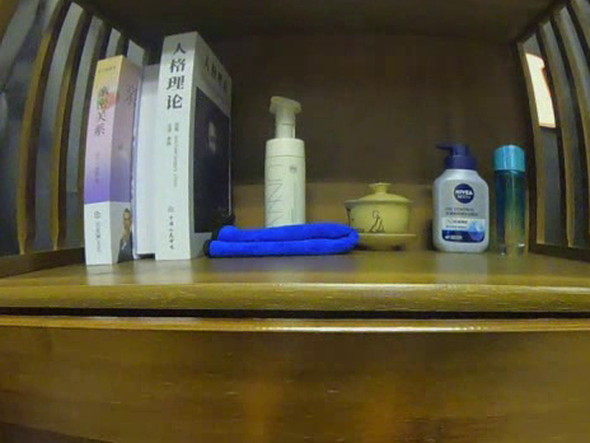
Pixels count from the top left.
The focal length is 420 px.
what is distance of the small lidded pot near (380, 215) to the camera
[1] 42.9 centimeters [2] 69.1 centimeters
[1] 42.9 centimeters
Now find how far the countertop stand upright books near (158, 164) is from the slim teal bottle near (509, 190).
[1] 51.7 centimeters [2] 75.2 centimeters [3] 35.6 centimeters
[3] 35.6 centimeters
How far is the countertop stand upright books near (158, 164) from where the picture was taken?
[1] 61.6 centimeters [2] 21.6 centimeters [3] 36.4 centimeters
[3] 36.4 centimeters
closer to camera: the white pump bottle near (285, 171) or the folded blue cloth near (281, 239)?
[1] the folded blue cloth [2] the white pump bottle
[1] the folded blue cloth
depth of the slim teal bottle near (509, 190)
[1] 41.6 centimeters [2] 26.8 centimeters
[1] 41.6 centimeters
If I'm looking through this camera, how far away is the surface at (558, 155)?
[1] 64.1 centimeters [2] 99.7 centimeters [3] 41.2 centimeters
[3] 41.2 centimeters
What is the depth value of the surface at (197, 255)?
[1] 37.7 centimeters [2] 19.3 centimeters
[1] 37.7 centimeters
